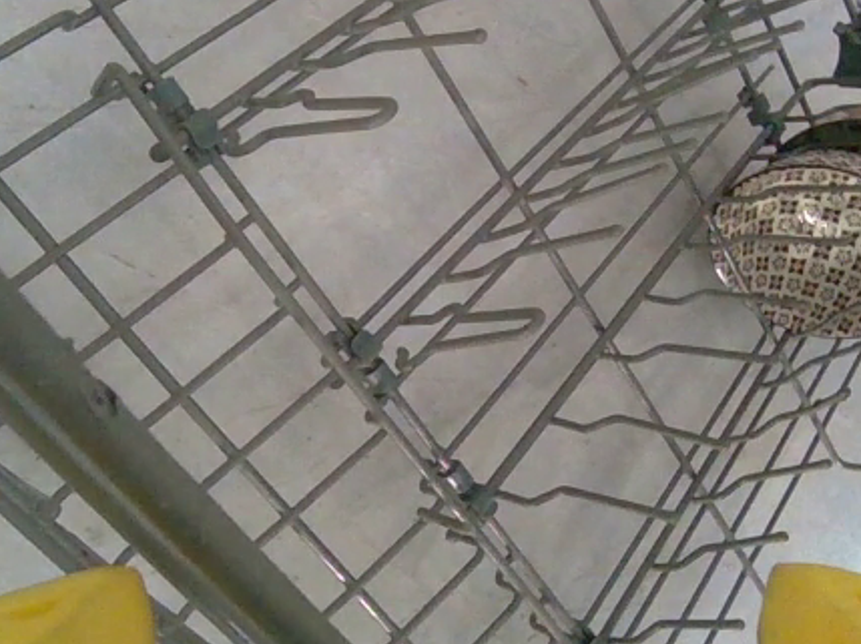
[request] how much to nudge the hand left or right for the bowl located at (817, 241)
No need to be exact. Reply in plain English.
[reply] Centering the tool tip on the bowl located at (817, 241) calls for a sideways translation of 18 cm to the right.
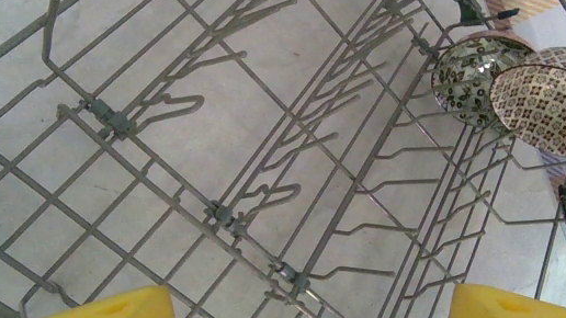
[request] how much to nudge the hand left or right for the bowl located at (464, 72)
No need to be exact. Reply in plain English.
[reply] Centering the tool tip on the bowl located at (464, 72) calls for a sideways translation of 17 cm to the right.
